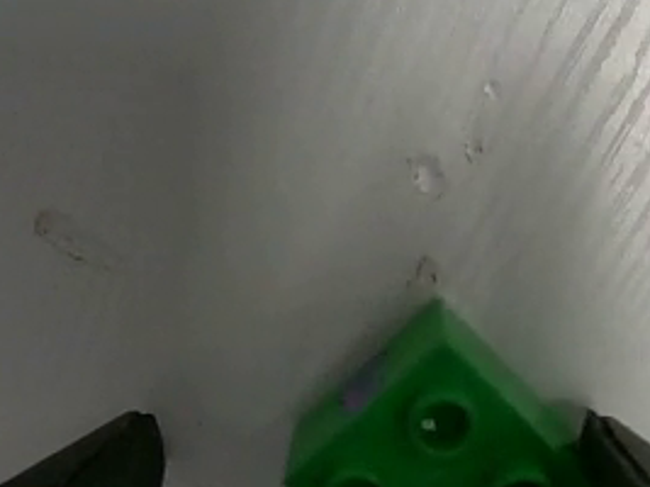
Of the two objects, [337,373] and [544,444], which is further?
[337,373]

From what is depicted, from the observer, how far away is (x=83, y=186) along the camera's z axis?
142 mm

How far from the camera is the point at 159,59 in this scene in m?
0.136

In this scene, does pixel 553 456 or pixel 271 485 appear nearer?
pixel 553 456

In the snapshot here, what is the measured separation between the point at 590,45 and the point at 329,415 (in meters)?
0.063

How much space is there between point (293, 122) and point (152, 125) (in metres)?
0.020

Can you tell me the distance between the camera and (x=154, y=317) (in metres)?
0.145

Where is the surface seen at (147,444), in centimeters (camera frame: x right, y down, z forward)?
(-2.6, 2.9, 13.9)

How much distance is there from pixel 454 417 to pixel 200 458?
4.6 centimetres

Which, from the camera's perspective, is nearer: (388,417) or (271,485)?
(388,417)

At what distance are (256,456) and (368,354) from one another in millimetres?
25

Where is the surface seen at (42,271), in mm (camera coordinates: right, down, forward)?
(-42, 4, 145)

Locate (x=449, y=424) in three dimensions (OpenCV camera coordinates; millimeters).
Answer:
(17, 24, 126)

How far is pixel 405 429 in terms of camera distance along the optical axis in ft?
0.413

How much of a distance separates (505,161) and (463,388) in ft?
0.110

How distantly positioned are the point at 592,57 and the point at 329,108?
0.122 feet

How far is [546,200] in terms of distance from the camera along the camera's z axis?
137mm

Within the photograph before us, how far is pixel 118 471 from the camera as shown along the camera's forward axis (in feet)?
0.412

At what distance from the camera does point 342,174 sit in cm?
13.8

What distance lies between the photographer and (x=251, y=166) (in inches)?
5.47

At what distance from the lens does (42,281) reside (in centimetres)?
14.5
